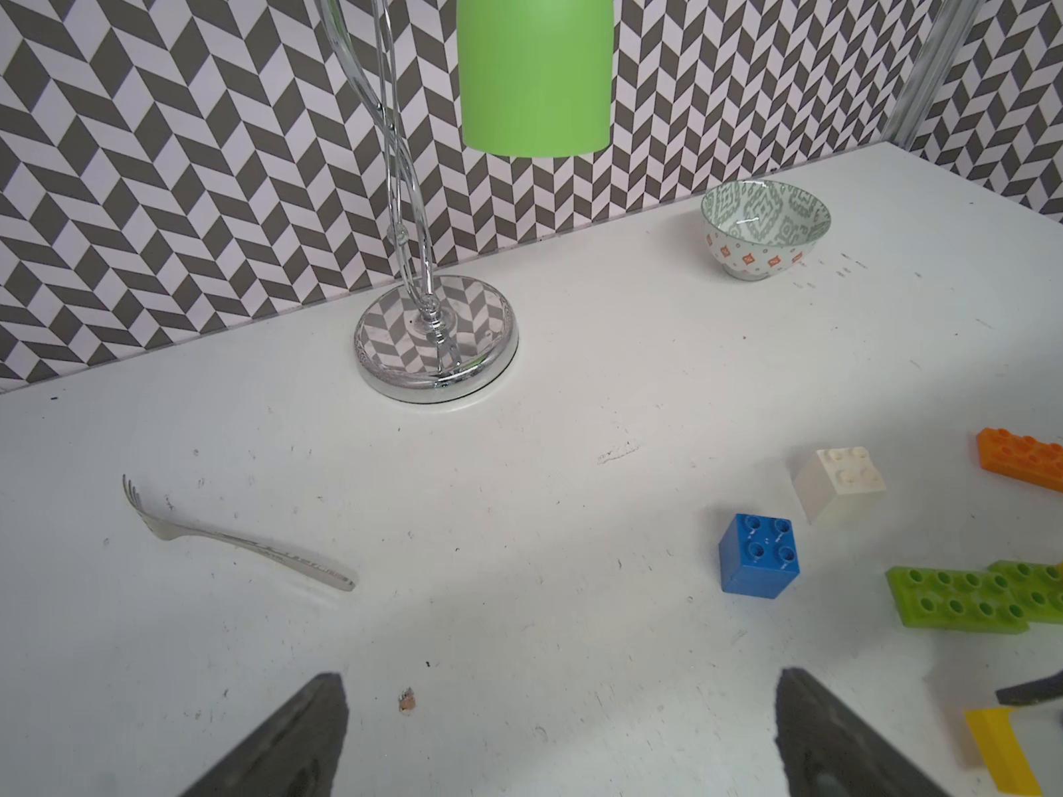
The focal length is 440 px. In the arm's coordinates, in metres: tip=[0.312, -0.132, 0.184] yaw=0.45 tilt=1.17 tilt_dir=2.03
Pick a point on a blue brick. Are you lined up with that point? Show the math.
Blue brick: pixel (757, 543)
Where the gripper would land if it went straight down: (545, 761)
Offset right in the image: about 0.122 m
Offset up in the image: about 0.090 m
Image right, in the arm's axes = (cos(yaw), sin(yaw)) = (cos(0.45), sin(0.45)) = (0.900, 0.435)
Image up, in the arm's axes = (-sin(yaw), cos(yaw)) = (-0.435, 0.900)
Move = offset right * image right + offset up * image up = 0.122 * (0.900, 0.435) + 0.090 * (-0.435, 0.900) = (0.071, 0.134) m
New position = tip + move = (0.312, -0.132) + (0.071, 0.134) = (0.383, 0.002) m
Length of the move = sqrt(0.071^2 + 0.134^2) = 0.152 m
Lined up (within 0.02 m)? 0.152 >= 0.02, so no
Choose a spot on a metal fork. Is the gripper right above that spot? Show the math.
Metal fork: pixel (168, 529)
Where the gripper would land if it went straight down: (545, 761)
Offset right in the image: about -0.249 m
Offset up in the image: about 0.119 m
Image right, in the arm's axes = (cos(yaw), sin(yaw)) = (cos(0.45), sin(0.45)) = (0.900, 0.435)
Image up, in the arm's axes = (-sin(yaw), cos(yaw)) = (-0.435, 0.900)
Move = offset right * image right + offset up * image up = -0.249 * (0.900, 0.435) + 0.119 * (-0.435, 0.900) = (-0.276, -0.001) m
New position = tip + move = (0.312, -0.132) + (-0.276, -0.001) = (0.036, -0.133) m
Length of the move = sqrt((-0.276)^2 + (-0.001)^2) = 0.276 m
Lined up (within 0.02 m)? 0.276 >= 0.02, so no
